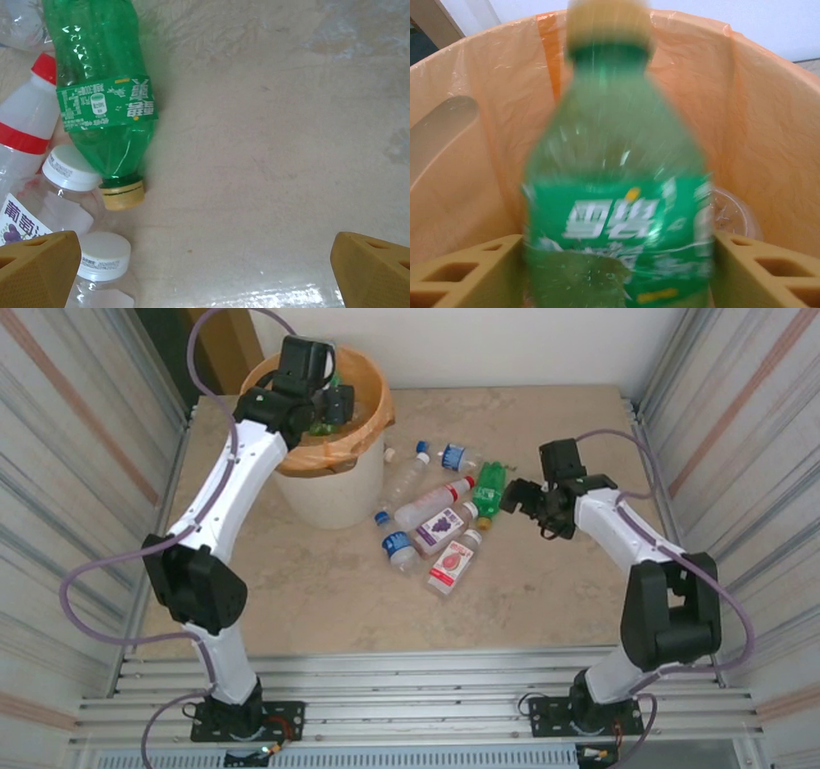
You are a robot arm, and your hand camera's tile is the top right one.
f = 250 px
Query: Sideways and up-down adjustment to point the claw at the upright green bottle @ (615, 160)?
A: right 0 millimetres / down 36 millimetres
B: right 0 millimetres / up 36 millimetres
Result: B
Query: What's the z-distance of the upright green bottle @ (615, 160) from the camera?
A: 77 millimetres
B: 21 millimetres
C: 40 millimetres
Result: A
